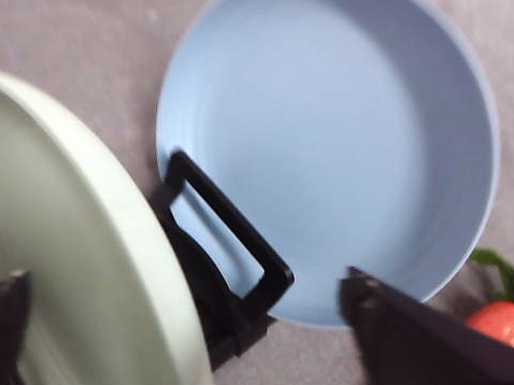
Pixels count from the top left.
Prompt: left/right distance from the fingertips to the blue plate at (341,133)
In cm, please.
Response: Right by 8.7 cm

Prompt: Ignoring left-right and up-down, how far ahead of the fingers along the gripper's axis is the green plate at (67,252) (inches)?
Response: 2.3 in

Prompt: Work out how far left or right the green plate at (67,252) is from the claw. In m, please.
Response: Left by 0.046 m

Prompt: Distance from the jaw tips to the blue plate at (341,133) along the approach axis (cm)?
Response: 16.9 cm

